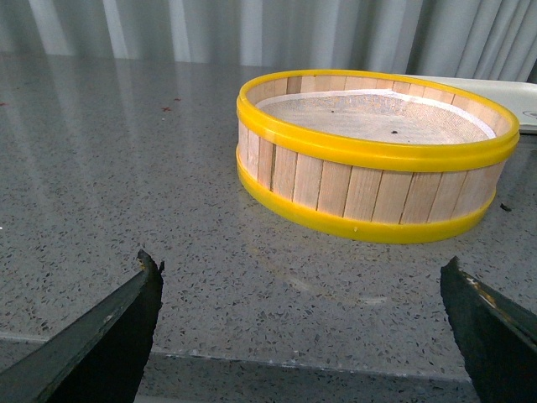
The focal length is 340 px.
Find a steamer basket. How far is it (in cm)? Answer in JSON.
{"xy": [370, 189], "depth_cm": 20.1}
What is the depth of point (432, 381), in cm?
14.3
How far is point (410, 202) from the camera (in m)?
0.204
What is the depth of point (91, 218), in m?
0.230
